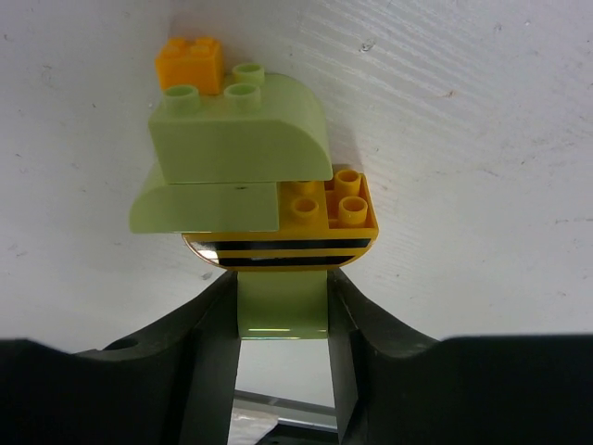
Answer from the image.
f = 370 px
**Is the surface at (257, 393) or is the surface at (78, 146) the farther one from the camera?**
The surface at (257, 393)

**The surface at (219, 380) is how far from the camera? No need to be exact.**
0.10 metres

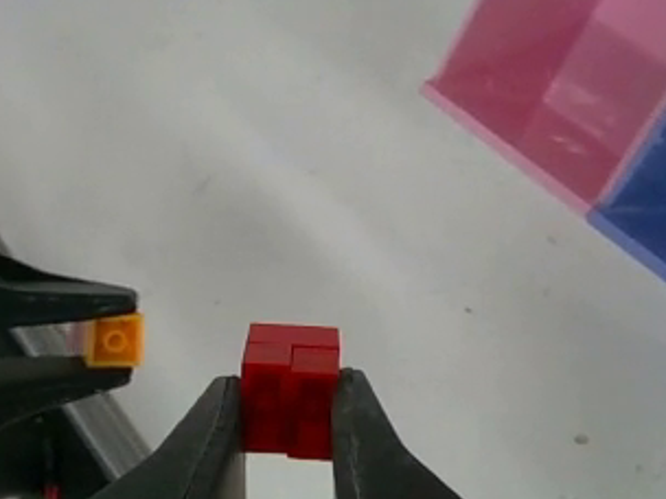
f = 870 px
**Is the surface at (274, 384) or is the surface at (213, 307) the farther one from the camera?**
The surface at (213, 307)

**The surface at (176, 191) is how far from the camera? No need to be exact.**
0.50 metres

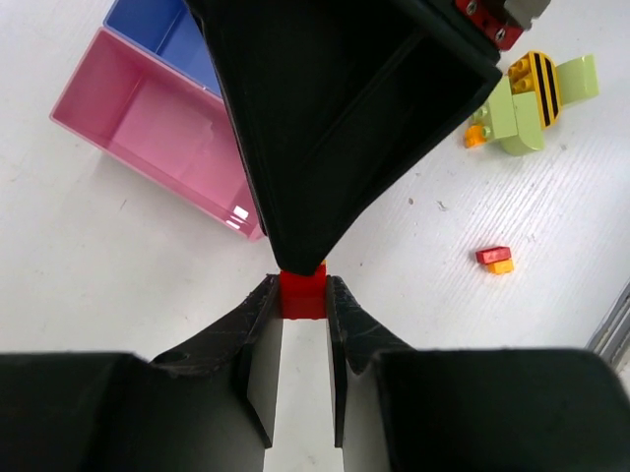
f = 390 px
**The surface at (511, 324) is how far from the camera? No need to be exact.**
0.35 metres

